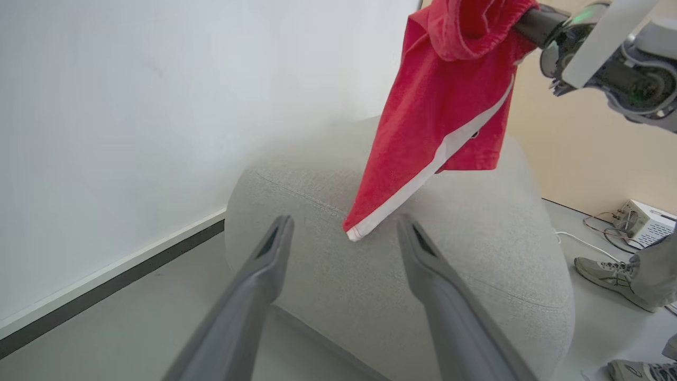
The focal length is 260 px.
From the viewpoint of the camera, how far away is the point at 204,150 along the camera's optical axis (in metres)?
0.598

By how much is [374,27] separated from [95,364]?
1.298m

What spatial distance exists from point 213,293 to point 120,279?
0.629 ft

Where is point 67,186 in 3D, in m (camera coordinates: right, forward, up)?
(-0.437, 0.393, 0.026)

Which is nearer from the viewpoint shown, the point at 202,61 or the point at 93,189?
the point at 93,189

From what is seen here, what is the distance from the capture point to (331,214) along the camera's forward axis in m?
0.372

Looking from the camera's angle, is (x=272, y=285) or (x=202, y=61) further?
(x=202, y=61)

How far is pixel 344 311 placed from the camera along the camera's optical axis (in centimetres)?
38.2

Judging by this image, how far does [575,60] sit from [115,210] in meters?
0.682

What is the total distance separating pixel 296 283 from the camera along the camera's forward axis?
0.412 meters

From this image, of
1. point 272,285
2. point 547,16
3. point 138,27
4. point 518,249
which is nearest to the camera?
point 272,285

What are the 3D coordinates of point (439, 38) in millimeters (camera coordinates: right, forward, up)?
(88, 222, 144)

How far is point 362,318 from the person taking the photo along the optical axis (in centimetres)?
37.0

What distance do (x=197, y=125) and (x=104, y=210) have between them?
0.241 m

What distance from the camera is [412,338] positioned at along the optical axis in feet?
1.120

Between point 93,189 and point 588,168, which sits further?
point 588,168

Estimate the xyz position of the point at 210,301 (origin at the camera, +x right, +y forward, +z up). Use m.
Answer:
(-0.284, 0.564, -0.220)

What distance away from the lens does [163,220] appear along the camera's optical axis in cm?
57.6

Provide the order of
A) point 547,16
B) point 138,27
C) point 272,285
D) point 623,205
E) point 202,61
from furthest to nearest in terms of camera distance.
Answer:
point 623,205 > point 202,61 > point 138,27 > point 547,16 > point 272,285

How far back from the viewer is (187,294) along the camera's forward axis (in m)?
0.567

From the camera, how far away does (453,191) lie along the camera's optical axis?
41.6cm

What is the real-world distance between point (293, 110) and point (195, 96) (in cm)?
33.7

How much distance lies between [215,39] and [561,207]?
170.4 cm
